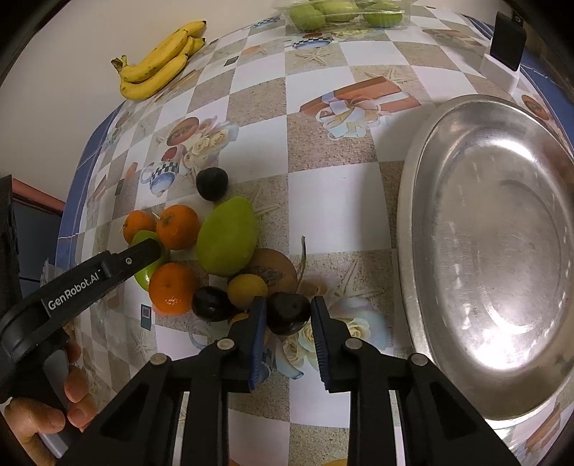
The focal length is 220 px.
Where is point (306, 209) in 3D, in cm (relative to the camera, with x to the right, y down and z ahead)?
(1.4, -2.5, 14.6)

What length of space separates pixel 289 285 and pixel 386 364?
83 mm

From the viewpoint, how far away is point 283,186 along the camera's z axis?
155 mm

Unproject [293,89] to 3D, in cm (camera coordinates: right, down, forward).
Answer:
(0.8, -14.9, 16.9)

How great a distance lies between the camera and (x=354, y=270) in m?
0.128

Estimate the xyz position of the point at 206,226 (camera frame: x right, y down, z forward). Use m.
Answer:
(-0.050, -0.013, 0.131)

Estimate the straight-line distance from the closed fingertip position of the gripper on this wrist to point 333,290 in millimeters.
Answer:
29

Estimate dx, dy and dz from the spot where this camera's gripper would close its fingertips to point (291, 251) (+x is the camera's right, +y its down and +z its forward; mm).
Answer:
(3, -34, 15)

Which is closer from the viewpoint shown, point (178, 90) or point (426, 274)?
point (426, 274)

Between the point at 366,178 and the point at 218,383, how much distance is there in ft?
0.460

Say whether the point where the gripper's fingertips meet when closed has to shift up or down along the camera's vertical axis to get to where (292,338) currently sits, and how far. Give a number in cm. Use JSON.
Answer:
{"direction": "down", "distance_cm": 2.2}

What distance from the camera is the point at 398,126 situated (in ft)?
0.436

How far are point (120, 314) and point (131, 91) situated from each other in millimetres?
410

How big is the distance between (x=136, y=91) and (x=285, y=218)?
423mm

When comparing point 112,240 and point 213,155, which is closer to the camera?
point 213,155

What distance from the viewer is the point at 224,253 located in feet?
0.412

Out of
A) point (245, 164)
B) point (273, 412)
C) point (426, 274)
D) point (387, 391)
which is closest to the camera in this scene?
point (387, 391)

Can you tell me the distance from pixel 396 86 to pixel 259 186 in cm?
15.3

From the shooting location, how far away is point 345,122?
0.147 m

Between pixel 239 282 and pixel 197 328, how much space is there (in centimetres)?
6.6

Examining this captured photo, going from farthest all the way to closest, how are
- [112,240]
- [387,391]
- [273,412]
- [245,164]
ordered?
[112,240]
[245,164]
[273,412]
[387,391]

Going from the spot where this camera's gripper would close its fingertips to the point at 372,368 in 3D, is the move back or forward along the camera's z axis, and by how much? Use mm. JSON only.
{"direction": "back", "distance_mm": 67}

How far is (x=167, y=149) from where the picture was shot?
216 millimetres

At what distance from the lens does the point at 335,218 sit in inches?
5.44

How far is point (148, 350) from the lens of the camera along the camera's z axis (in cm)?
17.2

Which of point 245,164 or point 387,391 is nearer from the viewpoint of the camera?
point 387,391

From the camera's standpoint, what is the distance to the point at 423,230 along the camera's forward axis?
0.339ft
